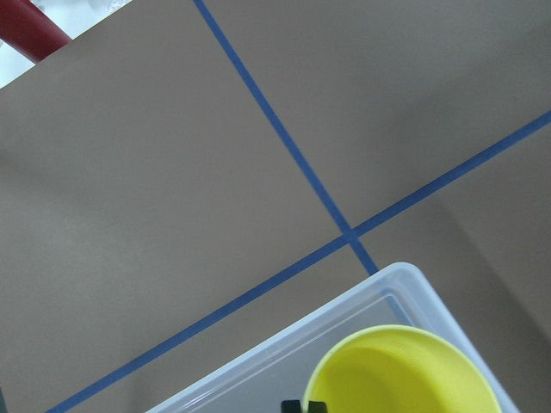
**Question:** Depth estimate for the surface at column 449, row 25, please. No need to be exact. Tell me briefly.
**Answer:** Roughly 411 millimeters from the viewpoint.

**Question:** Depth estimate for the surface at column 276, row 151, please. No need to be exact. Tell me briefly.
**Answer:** Roughly 420 millimeters from the viewpoint.

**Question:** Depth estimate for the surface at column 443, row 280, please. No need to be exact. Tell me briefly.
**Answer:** Roughly 358 millimeters from the viewpoint.

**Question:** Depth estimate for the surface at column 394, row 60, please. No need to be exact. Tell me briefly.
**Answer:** Roughly 415 millimeters from the viewpoint.

